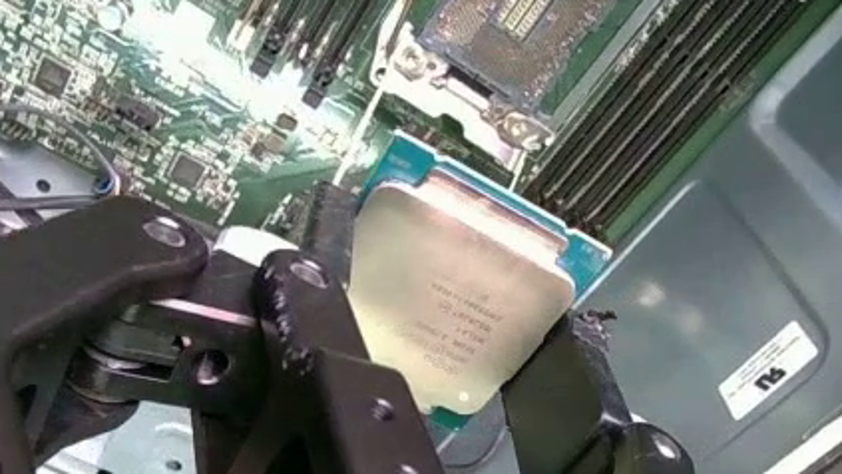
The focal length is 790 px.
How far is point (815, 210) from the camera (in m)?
0.240
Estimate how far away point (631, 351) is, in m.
0.287
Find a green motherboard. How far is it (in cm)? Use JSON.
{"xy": [136, 80], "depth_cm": 29.0}
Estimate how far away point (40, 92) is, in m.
0.293
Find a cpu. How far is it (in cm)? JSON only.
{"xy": [458, 311], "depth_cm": 14.7}
